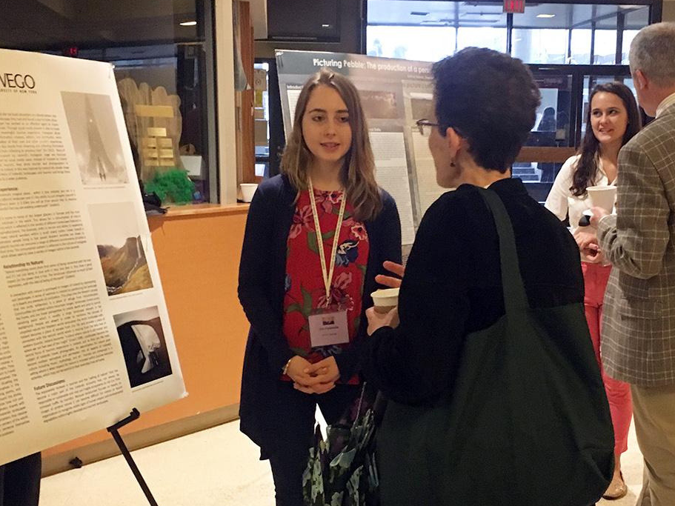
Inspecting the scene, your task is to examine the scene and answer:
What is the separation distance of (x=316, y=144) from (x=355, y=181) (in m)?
0.14

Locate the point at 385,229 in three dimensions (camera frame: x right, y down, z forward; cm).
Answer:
(13, -6, 205)

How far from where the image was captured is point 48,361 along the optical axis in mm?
1665

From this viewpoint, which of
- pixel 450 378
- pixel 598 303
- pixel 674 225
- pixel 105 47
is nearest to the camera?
pixel 450 378

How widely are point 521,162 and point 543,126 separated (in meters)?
0.53

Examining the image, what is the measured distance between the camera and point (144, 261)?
1963mm

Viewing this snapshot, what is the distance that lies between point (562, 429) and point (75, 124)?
4.18 feet

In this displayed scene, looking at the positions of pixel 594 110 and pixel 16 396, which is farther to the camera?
pixel 594 110

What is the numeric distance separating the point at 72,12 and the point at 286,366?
253 centimetres

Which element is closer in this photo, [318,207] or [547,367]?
[547,367]

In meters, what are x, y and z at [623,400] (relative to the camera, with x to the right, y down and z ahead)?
(1.09, 0.56, 2.91)

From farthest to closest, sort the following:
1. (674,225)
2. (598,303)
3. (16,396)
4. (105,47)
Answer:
(105,47), (598,303), (674,225), (16,396)

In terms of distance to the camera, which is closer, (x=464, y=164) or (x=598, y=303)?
(x=464, y=164)

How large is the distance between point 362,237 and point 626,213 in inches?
27.6

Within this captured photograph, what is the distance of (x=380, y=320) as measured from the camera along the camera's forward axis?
1468 mm

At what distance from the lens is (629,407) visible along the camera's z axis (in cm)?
296

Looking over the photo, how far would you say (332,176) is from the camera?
6.82 ft

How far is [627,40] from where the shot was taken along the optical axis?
388 inches

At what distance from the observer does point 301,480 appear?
6.54 ft

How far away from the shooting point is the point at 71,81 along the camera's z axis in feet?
6.03

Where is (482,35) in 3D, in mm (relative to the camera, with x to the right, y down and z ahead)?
(1867, -2780, 10079)

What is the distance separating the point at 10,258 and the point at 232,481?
6.26ft

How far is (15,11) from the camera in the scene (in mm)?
3577
